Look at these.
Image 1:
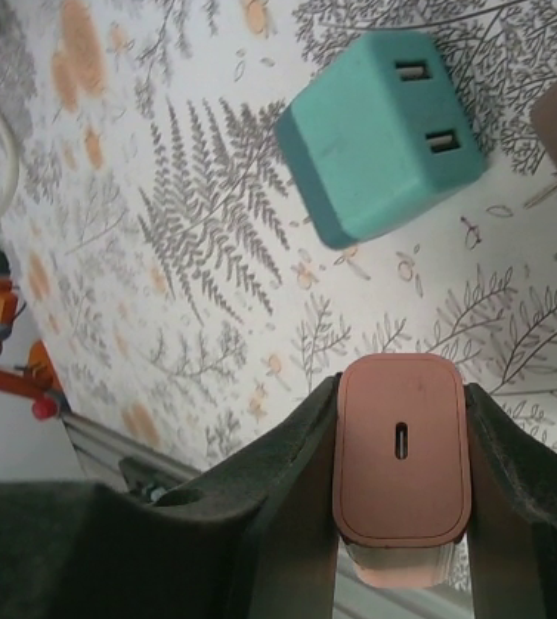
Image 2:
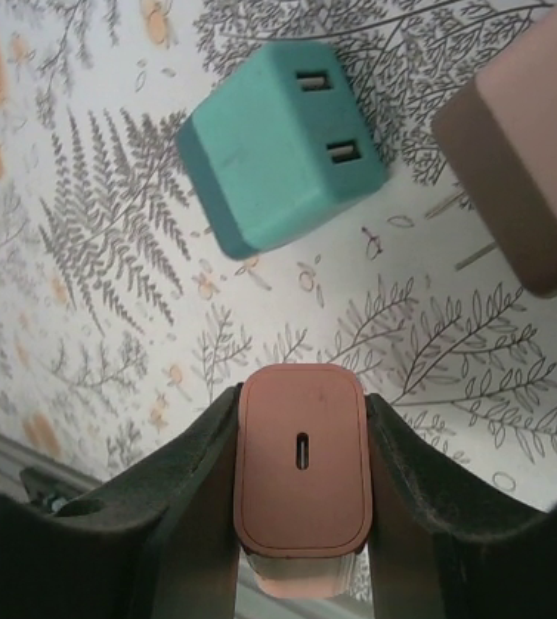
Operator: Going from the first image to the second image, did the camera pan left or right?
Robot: right
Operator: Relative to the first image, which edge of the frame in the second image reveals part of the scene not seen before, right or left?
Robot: right
